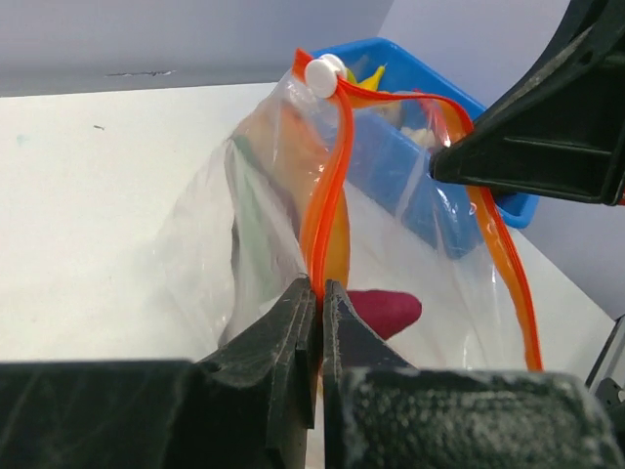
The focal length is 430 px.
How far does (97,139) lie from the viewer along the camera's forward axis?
0.530 meters

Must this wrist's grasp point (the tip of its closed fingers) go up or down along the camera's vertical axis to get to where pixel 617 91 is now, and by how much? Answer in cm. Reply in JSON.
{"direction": "up", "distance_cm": 8.2}

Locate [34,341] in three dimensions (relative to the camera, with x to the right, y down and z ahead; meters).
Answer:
(-0.227, 0.087, 0.354)

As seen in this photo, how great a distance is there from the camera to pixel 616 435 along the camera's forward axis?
473mm

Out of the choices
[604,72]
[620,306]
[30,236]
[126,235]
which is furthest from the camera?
[620,306]

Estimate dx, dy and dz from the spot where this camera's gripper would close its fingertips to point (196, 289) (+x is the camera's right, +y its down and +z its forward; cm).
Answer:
(-12.2, 3.9, 29.1)

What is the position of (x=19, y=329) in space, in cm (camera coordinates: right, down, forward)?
(-24.0, 7.8, 35.6)

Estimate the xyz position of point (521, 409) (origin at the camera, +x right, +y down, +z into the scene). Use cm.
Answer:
(1.6, 1.3, 3.1)

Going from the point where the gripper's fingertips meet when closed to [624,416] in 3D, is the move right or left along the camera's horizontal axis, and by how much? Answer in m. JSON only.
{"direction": "right", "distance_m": 0.362}

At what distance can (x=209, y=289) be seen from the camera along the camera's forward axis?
1.463 ft

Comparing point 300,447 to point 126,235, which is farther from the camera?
point 126,235

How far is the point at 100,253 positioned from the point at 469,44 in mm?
731

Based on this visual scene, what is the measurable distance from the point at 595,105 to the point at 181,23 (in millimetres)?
615

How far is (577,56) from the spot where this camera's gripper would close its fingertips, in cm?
15.2

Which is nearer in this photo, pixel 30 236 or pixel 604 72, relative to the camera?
pixel 604 72

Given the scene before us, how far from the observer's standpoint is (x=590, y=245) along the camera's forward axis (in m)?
0.723

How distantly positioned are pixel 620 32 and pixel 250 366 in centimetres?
19.6

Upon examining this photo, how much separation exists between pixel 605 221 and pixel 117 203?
29.55 inches

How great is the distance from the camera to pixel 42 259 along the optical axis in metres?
0.403

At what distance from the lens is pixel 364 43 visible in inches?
29.49

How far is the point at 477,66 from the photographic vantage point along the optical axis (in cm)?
79.3

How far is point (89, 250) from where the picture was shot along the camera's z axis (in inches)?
16.81

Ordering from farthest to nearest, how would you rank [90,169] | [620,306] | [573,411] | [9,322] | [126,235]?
[620,306] > [90,169] > [126,235] > [9,322] > [573,411]

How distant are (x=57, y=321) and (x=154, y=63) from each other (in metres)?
0.446

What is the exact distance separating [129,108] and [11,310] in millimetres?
324

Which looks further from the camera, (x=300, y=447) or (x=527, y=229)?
(x=527, y=229)

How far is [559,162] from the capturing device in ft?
0.645
